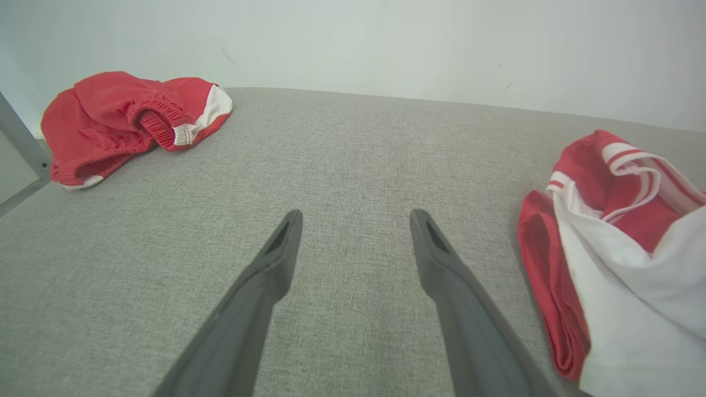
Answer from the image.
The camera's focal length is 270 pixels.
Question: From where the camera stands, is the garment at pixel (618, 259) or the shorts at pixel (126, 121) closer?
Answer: garment

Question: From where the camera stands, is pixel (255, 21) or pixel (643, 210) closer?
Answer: pixel (643, 210)

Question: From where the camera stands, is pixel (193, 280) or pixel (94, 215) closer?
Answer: pixel (193, 280)

